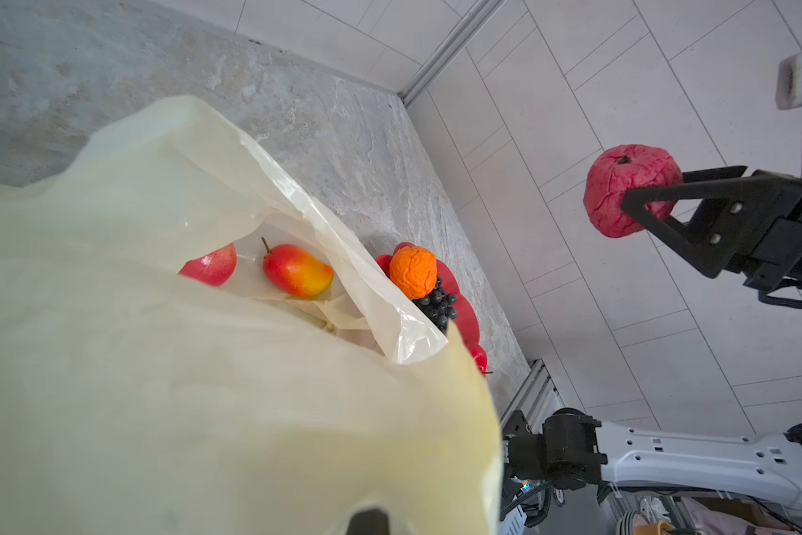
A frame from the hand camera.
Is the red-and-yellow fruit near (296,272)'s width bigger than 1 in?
yes
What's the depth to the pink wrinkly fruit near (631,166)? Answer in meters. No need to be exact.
~0.27 m
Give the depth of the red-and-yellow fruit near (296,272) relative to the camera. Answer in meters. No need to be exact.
~0.36 m
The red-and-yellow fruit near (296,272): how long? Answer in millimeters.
~77 mm
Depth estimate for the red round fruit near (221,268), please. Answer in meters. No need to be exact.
~0.31 m
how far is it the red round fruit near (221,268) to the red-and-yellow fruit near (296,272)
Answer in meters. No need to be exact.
~0.08 m
